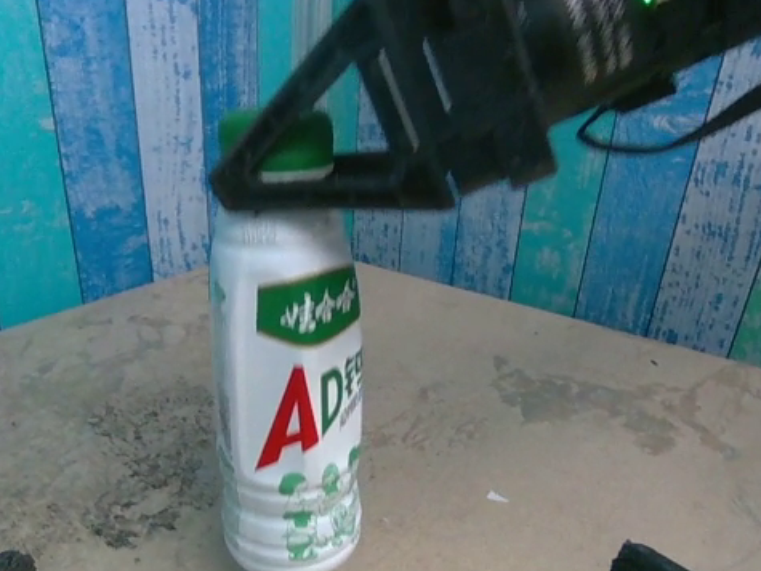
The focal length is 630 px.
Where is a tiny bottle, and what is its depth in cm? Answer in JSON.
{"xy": [284, 271], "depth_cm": 22.0}
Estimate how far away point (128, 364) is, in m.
0.54
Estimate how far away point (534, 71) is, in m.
0.17
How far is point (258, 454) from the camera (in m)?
0.26
